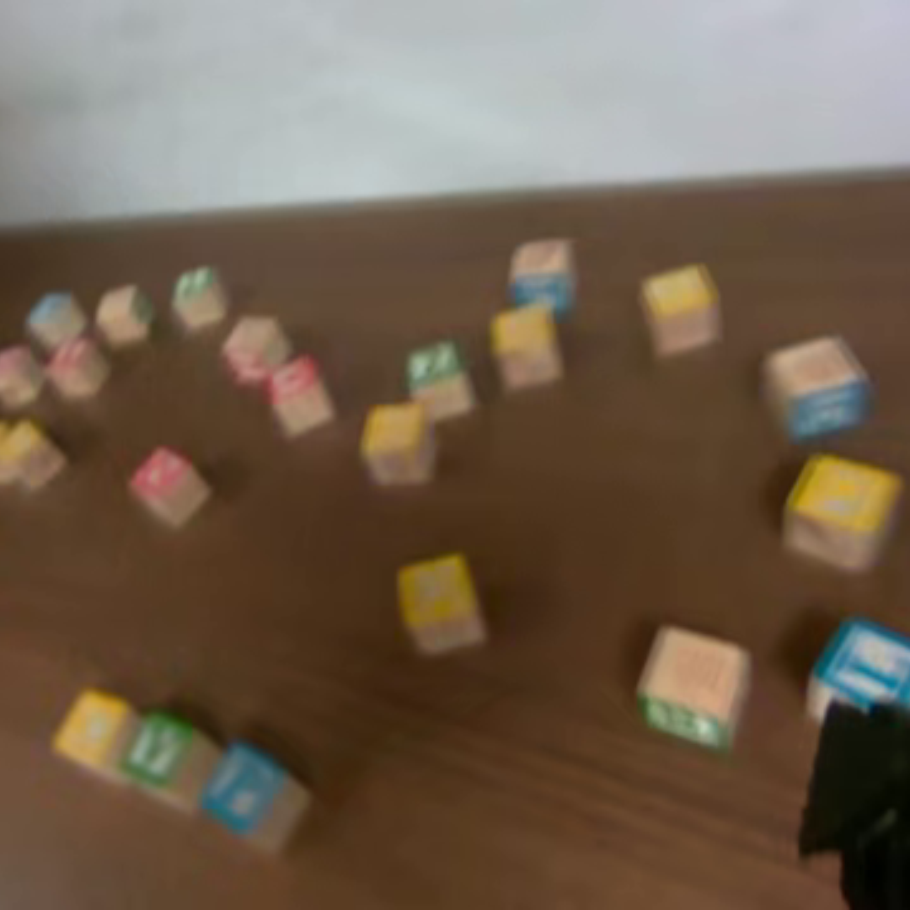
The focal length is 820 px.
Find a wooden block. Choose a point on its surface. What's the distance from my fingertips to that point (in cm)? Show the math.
Where the fingertips would meet: pixel (345, 753), depth: about 9.5 cm
Wooden block: pixel (693, 681), depth: about 31.0 cm
Forward = object depth - fingertip depth = 31.0 - 9.5 = 21.5 cm
Right of the fingertips: about 13.2 cm
Down from the fingertips: about 5.2 cm
Distance = sqrt(forward^2 + right^2 + down^2) = sqrt(21.5^2 + 13.2^2 + 5.2^2) = 25.8 cm
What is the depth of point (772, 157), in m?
0.52
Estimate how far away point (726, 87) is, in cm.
49.7
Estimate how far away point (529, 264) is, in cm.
50.3
